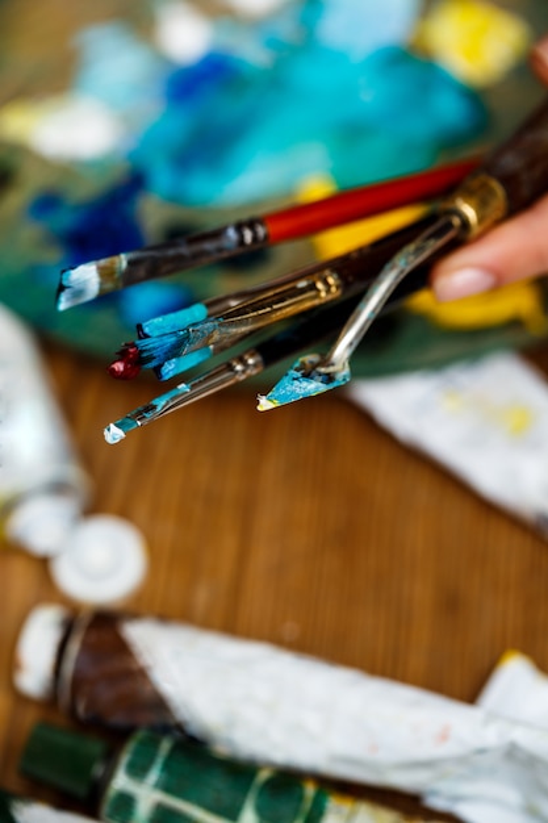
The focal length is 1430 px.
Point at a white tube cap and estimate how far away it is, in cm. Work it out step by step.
Location: (100, 560)
Opposite edges: (61, 590), (139, 531)
Span in pixels = √((139 − 61)² + (590 − 531)²) = 98 px
Physical span ≈ 2.9 cm
Depth = focal length × physical span / span in pixels = 1430 × 2.9 / 98 = 42.3 cm
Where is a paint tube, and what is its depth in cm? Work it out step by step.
Location: (182, 782)
Opposite edges: (24, 755), (418, 818)
Span in pixels = √((418 − 24)² + (818 − 755)²) = 399 px
Physical span ≈ 10.1 cm
Depth = focal length × physical span / span in pixels = 1430 × 10.1 / 399 = 36.2 cm
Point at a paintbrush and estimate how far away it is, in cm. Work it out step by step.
Location: (254, 233)
Opposite edges: (57, 296), (475, 166)
Span in pixels = √((475 − 57)² + (296 − 166)²) = 438 px
Physical span ≈ 11.1 cm
Depth = focal length × physical span / span in pixels = 1430 × 11.1 / 438 = 36.2 cm
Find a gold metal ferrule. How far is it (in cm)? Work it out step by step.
Location: (479, 204)
Opposite edges: (464, 229), (496, 180)
Span in pixels = √((496 − 464)² + (229 − 180)²) = 59 px
Physical span ≈ 1.5 cm
Depth = focal length × physical span / span in pixels = 1430 × 1.5 / 59 = 36.4 cm
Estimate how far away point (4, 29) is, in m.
0.52
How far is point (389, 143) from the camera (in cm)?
48.8
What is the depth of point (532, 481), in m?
0.42
